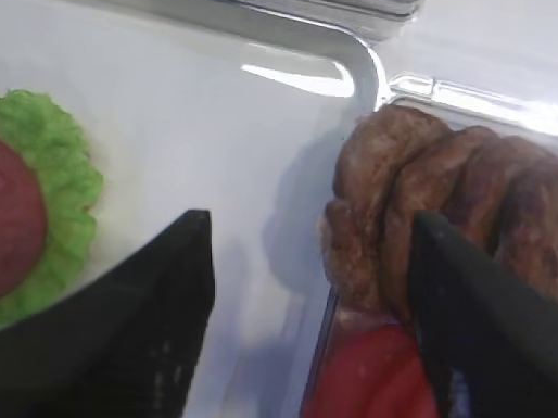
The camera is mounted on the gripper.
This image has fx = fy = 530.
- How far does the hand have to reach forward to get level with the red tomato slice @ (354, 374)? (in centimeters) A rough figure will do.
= 6
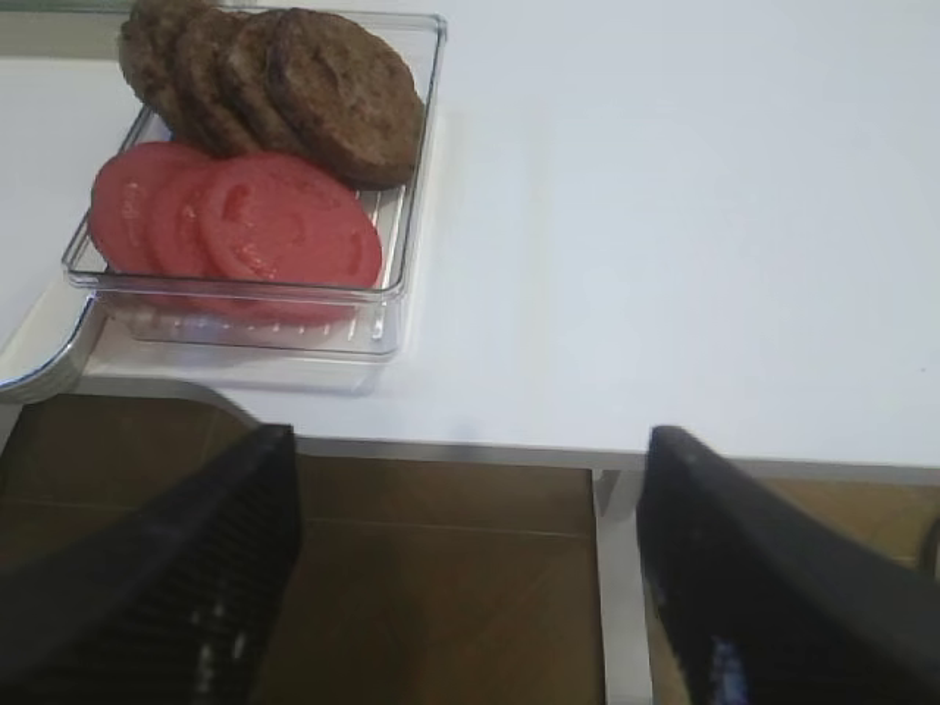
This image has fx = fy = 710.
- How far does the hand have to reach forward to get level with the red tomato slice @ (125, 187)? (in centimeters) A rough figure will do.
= 19
